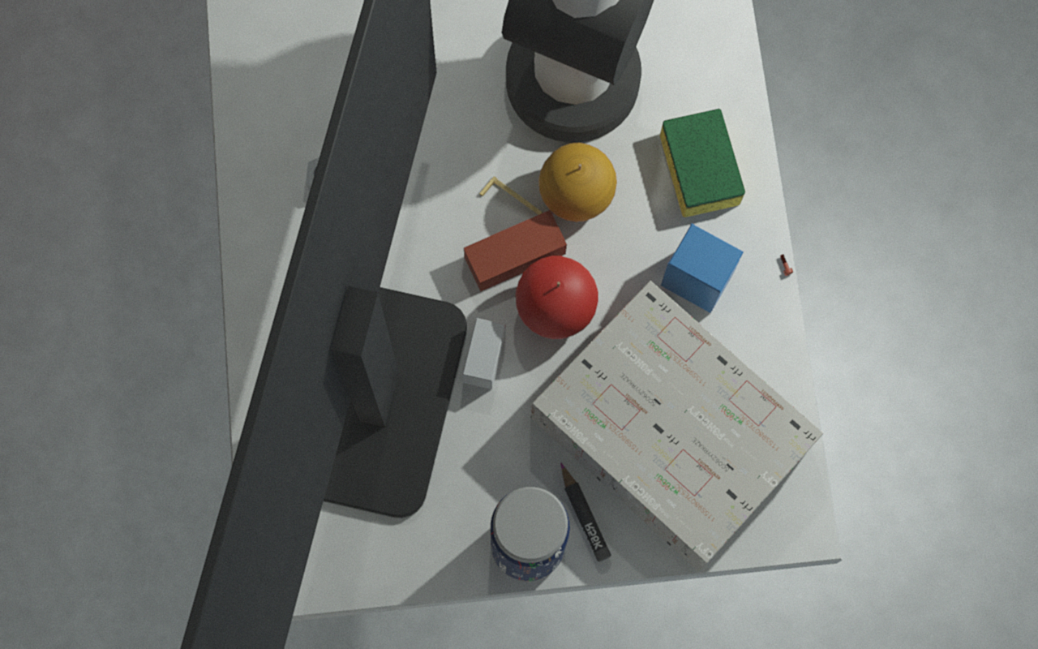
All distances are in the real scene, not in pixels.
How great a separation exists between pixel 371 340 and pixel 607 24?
0.372m

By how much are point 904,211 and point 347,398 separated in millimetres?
1403

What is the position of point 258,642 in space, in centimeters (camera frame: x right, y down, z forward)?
(-20.5, 25.1, 122.6)

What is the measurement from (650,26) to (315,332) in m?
0.636

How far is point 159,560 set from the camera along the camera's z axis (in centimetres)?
237.3

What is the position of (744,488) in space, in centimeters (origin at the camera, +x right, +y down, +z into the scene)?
(20.9, 15.2, 144.3)

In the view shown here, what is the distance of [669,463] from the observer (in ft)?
4.753

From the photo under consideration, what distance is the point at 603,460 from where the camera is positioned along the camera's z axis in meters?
1.449

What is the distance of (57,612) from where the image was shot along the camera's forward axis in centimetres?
235.0

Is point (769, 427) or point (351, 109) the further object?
point (769, 427)

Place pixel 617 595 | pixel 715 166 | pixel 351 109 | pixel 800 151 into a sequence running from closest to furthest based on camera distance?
pixel 351 109 → pixel 715 166 → pixel 617 595 → pixel 800 151

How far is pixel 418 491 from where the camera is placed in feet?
4.896

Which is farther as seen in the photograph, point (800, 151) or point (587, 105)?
point (800, 151)

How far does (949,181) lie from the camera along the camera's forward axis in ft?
8.393

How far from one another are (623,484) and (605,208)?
28.3cm

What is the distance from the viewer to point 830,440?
2437 mm

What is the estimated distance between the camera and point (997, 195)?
2.553 metres
